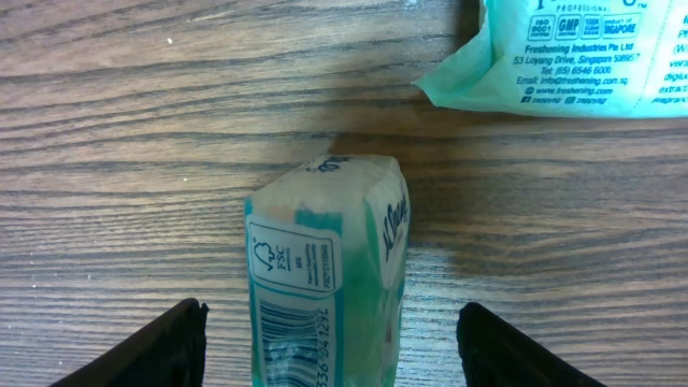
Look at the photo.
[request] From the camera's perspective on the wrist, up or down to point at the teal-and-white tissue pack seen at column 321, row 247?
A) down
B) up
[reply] B
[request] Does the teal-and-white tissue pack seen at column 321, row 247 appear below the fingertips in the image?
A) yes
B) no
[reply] B
